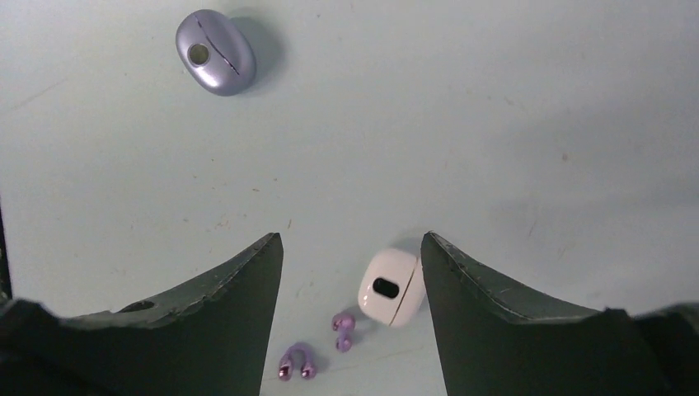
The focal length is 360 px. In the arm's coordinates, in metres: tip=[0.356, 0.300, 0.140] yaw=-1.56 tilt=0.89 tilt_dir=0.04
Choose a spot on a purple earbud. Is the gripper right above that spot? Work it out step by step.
Purple earbud: pixel (343, 319)
Going straight down, the gripper lands at: (357, 222)
Error right in the picture ~ -0.011 m
Error up in the picture ~ -0.073 m
Picture right, in the arm's axes = (cos(yaw), sin(yaw)) = (cos(-1.56), sin(-1.56)) = (0.011, -1.000)
Picture up, in the arm's axes = (-sin(yaw), cos(yaw)) = (1.000, 0.011)
Move = error right * picture right + error up * picture up = -0.011 * (0.011, -1.000) + (-0.073) * (1.000, 0.011) = (-0.073, 0.010) m
Goal = tip + move = (0.356, 0.300) + (-0.073, 0.010) = (0.283, 0.310) m
Distance to move = sqrt((-0.073)**2 + 0.010**2) = 0.074 m
Lined up (within 0.02 m)? 0.074 >= 0.02, so no
